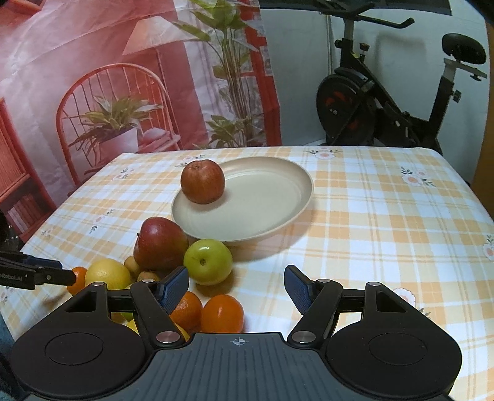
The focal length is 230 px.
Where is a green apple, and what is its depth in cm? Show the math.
Pixel: (207, 261)
Endpoints: (197, 241), (220, 282)
Size in pixels = √((220 - 197)² + (282 - 241)²) = 47 px
Actual size ≈ 4.6 cm
Depth = focal length · actual size / size in pixels = 230 · 4.6 / 47 = 22.5 cm
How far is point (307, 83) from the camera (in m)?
1.296
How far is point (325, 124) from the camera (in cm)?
132.6
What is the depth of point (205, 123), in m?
0.854
